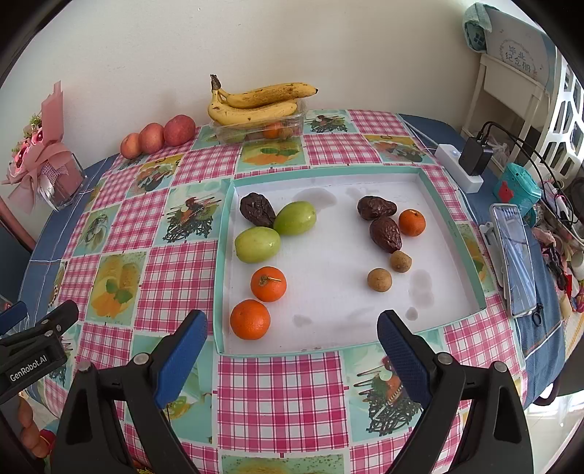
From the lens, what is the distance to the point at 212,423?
158 millimetres

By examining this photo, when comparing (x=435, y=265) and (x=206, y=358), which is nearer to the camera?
(x=206, y=358)

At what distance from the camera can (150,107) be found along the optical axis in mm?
400

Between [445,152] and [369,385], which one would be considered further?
[445,152]

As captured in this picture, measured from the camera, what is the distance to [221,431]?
0.154 meters

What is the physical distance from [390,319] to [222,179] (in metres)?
0.322

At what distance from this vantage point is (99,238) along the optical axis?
0.301 metres

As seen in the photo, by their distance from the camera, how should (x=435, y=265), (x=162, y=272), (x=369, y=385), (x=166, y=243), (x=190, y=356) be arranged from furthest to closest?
(x=166, y=243) > (x=162, y=272) > (x=435, y=265) > (x=369, y=385) > (x=190, y=356)

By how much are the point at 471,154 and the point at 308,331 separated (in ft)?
1.249

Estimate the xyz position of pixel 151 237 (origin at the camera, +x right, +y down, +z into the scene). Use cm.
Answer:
(-21.0, -2.0, 29.0)

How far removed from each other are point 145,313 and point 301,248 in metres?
0.210

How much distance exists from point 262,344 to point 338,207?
192 mm

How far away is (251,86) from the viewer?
15.98 inches

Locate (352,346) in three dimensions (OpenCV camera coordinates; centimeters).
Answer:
(5.2, 8.1, 17.2)

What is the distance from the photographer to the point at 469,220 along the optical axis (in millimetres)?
266

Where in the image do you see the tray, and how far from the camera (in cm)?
(453,226), 23.0 cm

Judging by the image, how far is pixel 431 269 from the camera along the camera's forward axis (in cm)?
22.8

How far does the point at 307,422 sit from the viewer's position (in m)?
0.159
